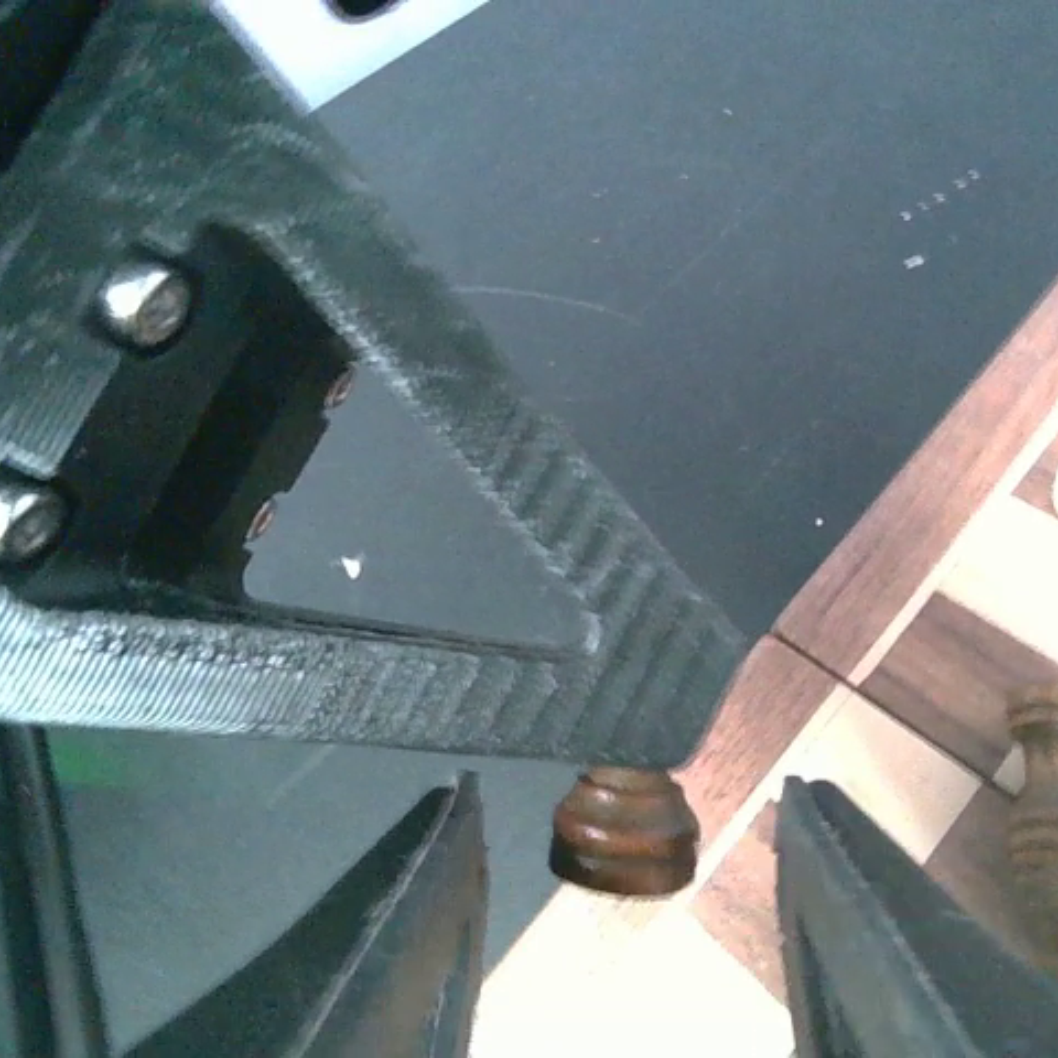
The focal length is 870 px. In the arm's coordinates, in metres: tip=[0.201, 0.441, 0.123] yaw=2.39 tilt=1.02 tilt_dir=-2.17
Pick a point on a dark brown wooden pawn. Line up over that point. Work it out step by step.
Dark brown wooden pawn: pixel (627, 825)
Going straight down, the gripper lands at: (631, 831)
Offset right in the picture: about 0.002 m
Offset up in the picture: about -0.002 m
Picture right, in the arm's axes = (cos(yaw), sin(yaw)) = (cos(2.39), sin(2.39)) = (-0.731, 0.683)
Picture up, in the arm's axes = (-sin(yaw), cos(yaw)) = (-0.683, -0.731)
Move = offset right * picture right + offset up * picture up = 0.002 * (-0.731, 0.683) + (-0.002) * (-0.683, -0.731) = (0.000, 0.003) m
New position = tip + move = (0.201, 0.441) + (0.000, 0.003) = (0.201, 0.444) m
Distance to move = sqrt(0.000^2 + 0.003^2) = 0.003 m
Lined up before moving (within 0.02 m)? 0.003 < 0.02, so yes
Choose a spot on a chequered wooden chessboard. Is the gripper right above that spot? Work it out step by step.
Chequered wooden chessboard: pixel (959, 596)
Going straight down, the gripper lands at: (631, 831)
Offset right in the picture: about 0.055 m
Offset up in the picture: about 0.065 m
Picture right, in the arm's axes = (cos(yaw), sin(yaw)) = (cos(2.39), sin(2.39)) = (-0.731, 0.683)
Picture up, in the arm's axes = (-sin(yaw), cos(yaw)) = (-0.683, -0.731)
Move = offset right * picture right + offset up * picture up = 0.055 * (-0.731, 0.683) + 0.065 * (-0.683, -0.731) = (-0.085, -0.010) m
New position = tip + move = (0.201, 0.441) + (-0.085, -0.010) = (0.116, 0.431) m
Distance to move = sqrt((-0.085)^2 + (-0.010)^2) = 0.086 m
Lined up (within 0.02 m)? 0.086 >= 0.02, so no
